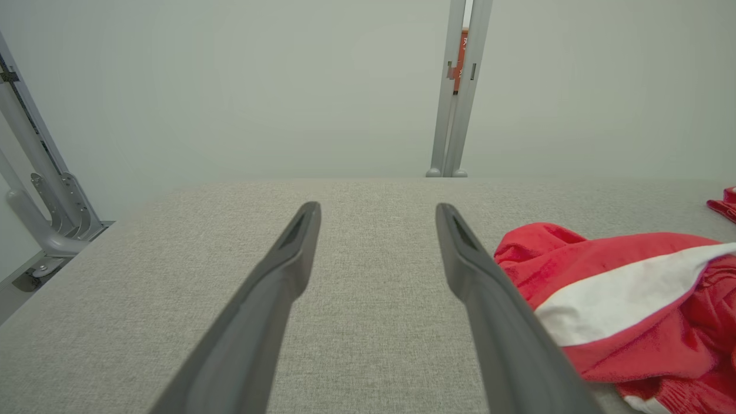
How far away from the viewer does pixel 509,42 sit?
586 millimeters
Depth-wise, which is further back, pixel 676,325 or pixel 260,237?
Pixel 260,237
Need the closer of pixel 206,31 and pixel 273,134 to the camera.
Pixel 206,31
